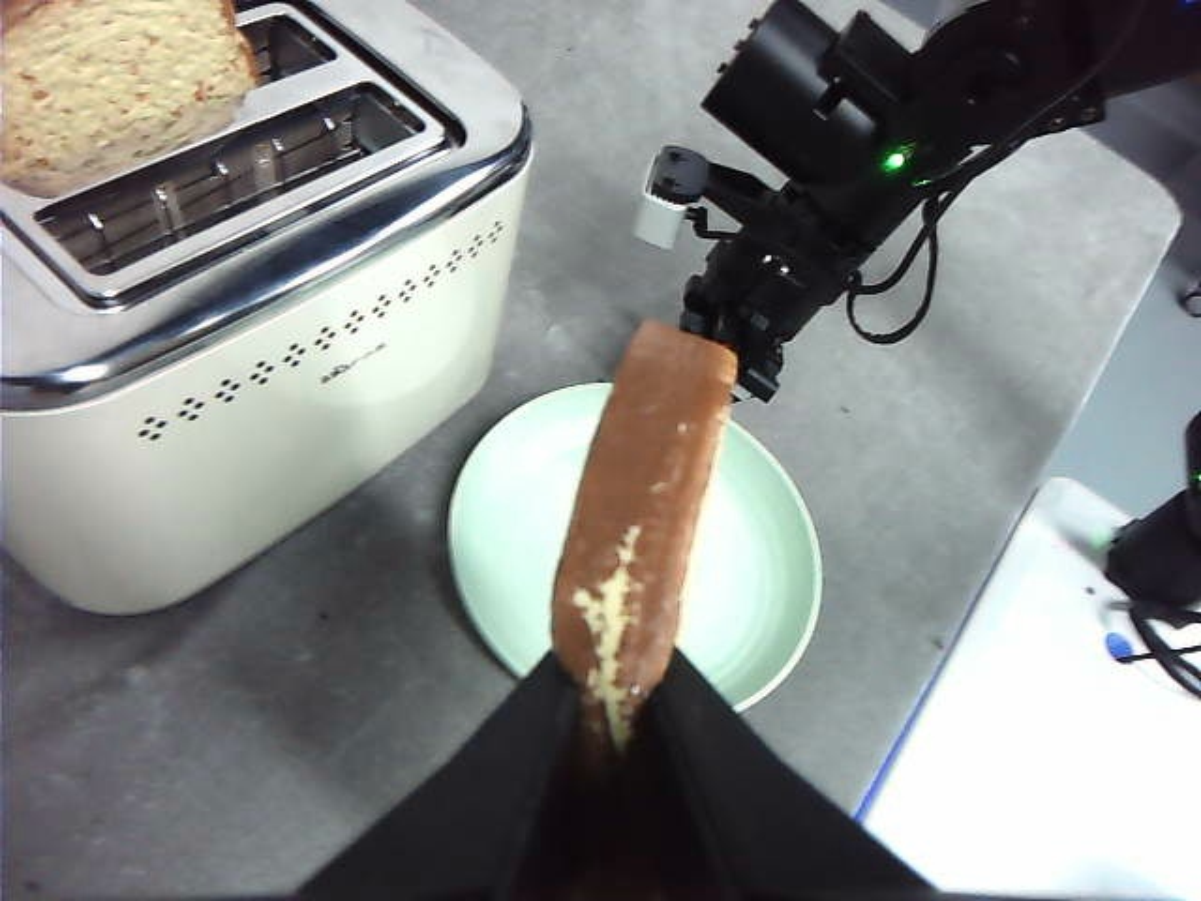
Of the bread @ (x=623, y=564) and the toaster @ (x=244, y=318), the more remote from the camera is the toaster.
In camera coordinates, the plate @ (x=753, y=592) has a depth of 48 centimeters.
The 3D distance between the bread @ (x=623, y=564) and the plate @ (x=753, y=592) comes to 39 centimeters.
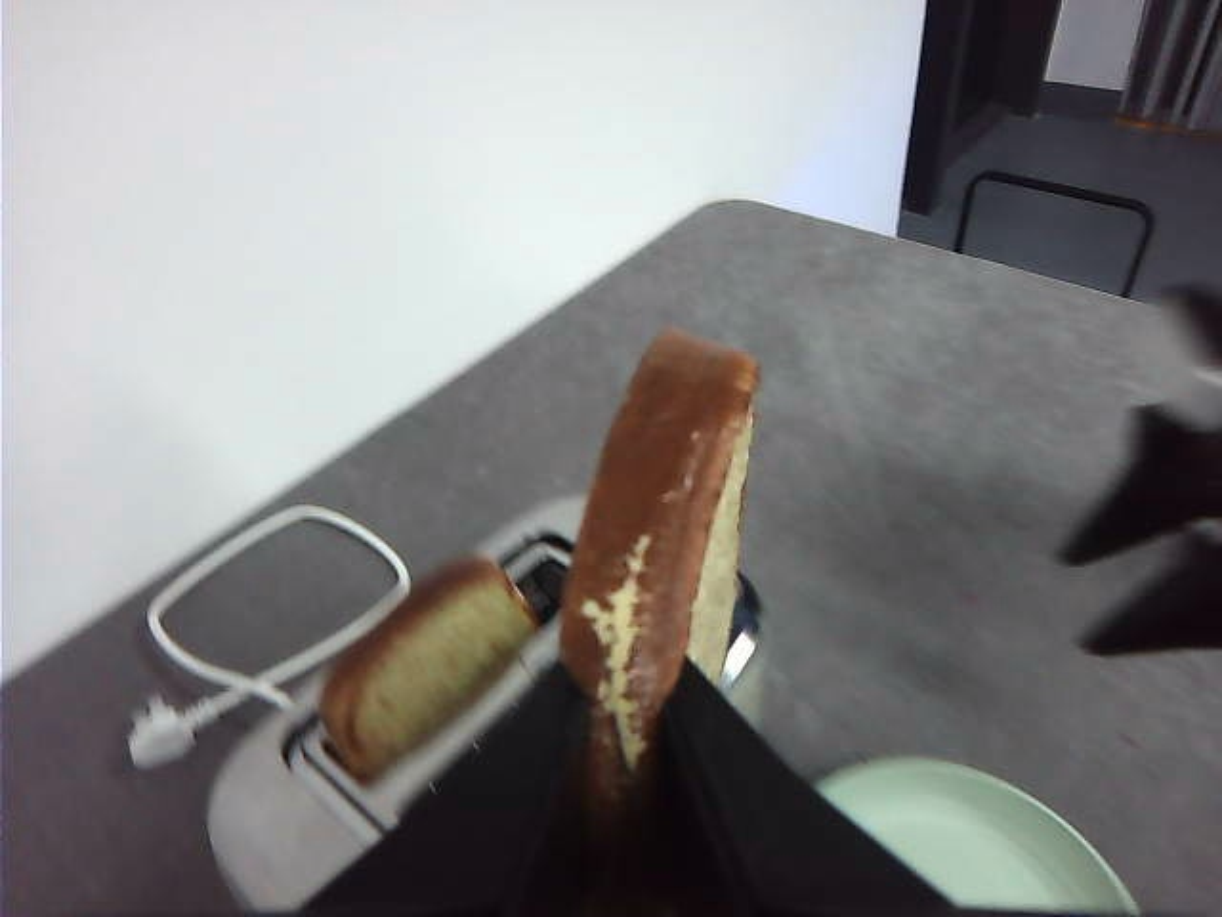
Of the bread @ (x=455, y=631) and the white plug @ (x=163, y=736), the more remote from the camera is the white plug.
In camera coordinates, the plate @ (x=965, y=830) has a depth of 51 centimeters.
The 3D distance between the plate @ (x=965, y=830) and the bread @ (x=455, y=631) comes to 33 centimeters.
